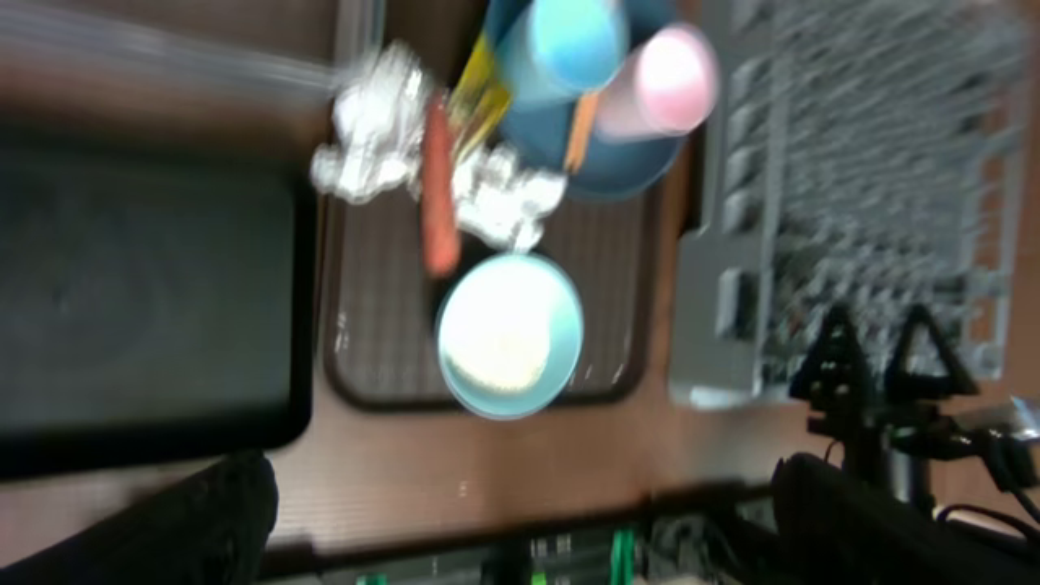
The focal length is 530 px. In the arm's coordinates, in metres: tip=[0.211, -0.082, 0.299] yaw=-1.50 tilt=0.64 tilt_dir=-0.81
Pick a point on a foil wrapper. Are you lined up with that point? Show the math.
Foil wrapper: pixel (507, 195)
Spot straight below the gripper: (300, 316)
Gap right in the image ~ 0.146 m
Gap up in the image ~ 0.088 m
Image right, in the arm's axes = (cos(yaw), sin(yaw)) = (cos(-1.50), sin(-1.50)) = (0.071, -0.997)
Image up, in the arm's axes = (-sin(yaw), cos(yaw)) = (0.997, 0.071)
Move = gap right * image right + gap up * image up = 0.146 * (0.071, -0.997) + 0.088 * (0.997, 0.071) = (0.098, -0.139) m
New position = tip + move = (0.211, -0.082) + (0.098, -0.139) = (0.309, -0.221) m
Length of the move = sqrt(0.098**2 + (-0.139)**2) = 0.170 m
Lined up (within 0.02 m)? 0.170 >= 0.02, so no
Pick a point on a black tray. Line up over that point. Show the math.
Black tray: pixel (156, 238)
Spot straight below the gripper: (300, 316)
Gap right in the image ~ -0.082 m
Gap up in the image ~ 0.052 m
Image right, in the arm's axes = (cos(yaw), sin(yaw)) = (cos(-1.50), sin(-1.50)) = (0.071, -0.997)
Image up, in the arm's axes = (-sin(yaw), cos(yaw)) = (0.997, 0.071)
Move = gap right * image right + gap up * image up = -0.082 * (0.071, -0.997) + 0.052 * (0.997, 0.071) = (0.046, 0.085) m
New position = tip + move = (0.211, -0.082) + (0.046, 0.085) = (0.257, 0.003) m
Length of the move = sqrt(0.046**2 + 0.085**2) = 0.097 m
Lined up before moving (within 0.02 m)? 0.097 >= 0.02, so no
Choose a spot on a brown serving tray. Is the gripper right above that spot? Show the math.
Brown serving tray: pixel (381, 298)
Spot straight below the gripper: (300, 316)
Gap right in the image ~ 0.056 m
Gap up in the image ~ 0.011 m
Image right, in the arm's axes = (cos(yaw), sin(yaw)) = (cos(-1.50), sin(-1.50)) = (0.071, -0.997)
Image up, in the arm's axes = (-sin(yaw), cos(yaw)) = (0.997, 0.071)
Move = gap right * image right + gap up * image up = 0.056 * (0.071, -0.997) + 0.011 * (0.997, 0.071) = (0.015, -0.055) m
New position = tip + move = (0.211, -0.082) + (0.015, -0.055) = (0.226, -0.137) m
Length of the move = sqrt(0.015**2 + (-0.055)**2) = 0.057 m
Lined up (within 0.02 m)? 0.057 >= 0.02, so no
